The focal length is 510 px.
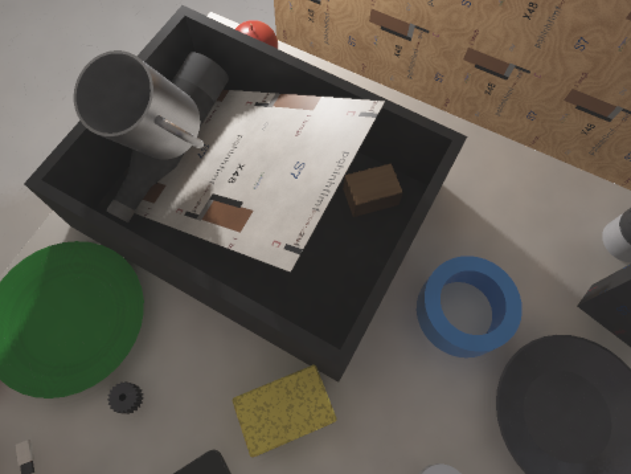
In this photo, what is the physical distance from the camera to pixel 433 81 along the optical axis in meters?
1.003

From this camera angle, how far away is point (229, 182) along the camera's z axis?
603 mm

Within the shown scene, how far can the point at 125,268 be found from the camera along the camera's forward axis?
2.065 feet

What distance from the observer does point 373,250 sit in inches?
26.01

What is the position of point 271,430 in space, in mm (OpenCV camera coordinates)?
(-46, 205, 547)

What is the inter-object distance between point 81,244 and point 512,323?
52.7cm

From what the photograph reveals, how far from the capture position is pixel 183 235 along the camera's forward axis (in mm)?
665

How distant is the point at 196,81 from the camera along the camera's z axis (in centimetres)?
64.4

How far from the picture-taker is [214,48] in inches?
26.69

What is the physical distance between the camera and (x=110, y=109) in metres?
0.578

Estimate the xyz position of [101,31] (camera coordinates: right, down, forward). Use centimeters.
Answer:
(-66.1, -63.5, 156.4)

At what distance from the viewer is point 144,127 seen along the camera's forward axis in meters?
0.517

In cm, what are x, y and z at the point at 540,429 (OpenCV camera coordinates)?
(25.5, 21.8, 58.4)

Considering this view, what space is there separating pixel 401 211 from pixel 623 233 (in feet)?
0.892
